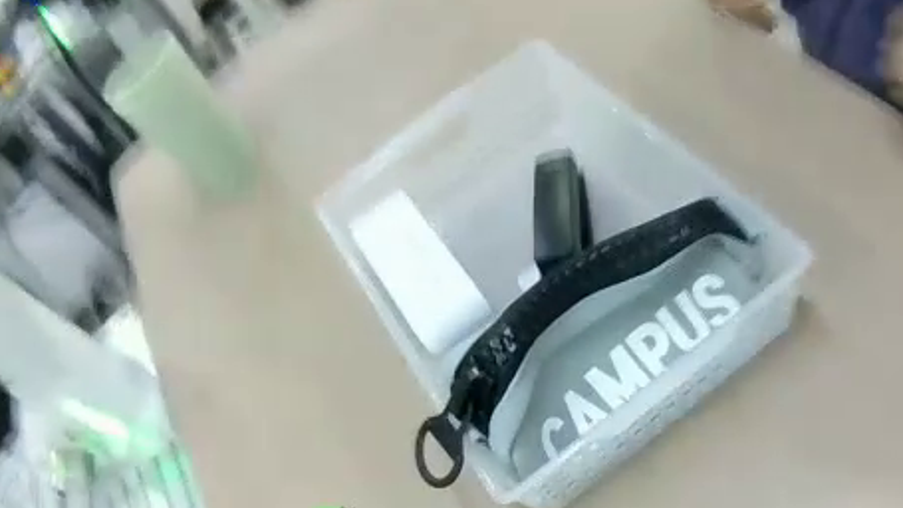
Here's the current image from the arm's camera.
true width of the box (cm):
4.7
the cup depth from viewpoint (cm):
65.4
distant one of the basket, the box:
box
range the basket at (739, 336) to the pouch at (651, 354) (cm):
5.2
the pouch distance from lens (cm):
40.5
